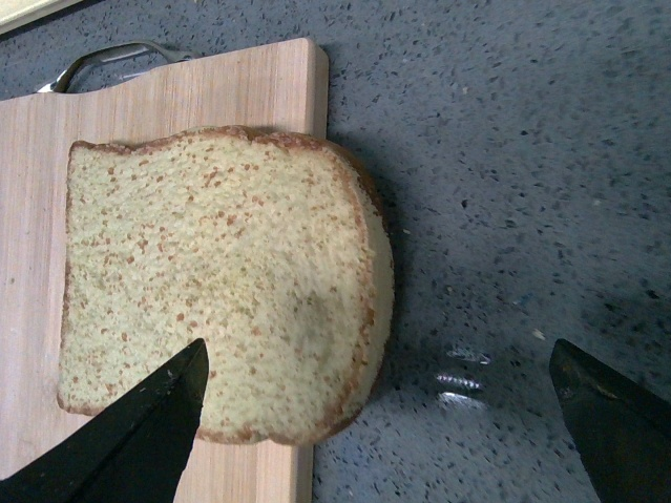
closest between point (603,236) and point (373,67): Point (603,236)
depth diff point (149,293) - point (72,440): 8.7 cm
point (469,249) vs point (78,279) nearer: Point (469,249)
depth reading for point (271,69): 15.5 cm
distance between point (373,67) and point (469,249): 7.5 cm
